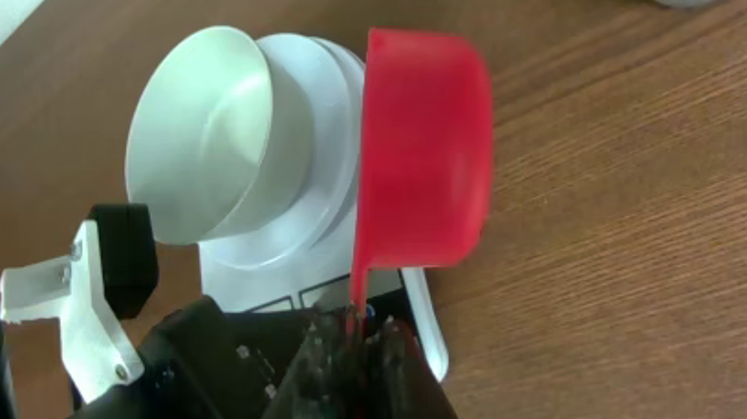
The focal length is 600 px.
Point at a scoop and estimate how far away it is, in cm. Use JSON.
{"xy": [425, 138], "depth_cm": 9.9}
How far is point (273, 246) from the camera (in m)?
0.328
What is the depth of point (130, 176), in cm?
34.4
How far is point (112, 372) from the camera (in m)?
0.233
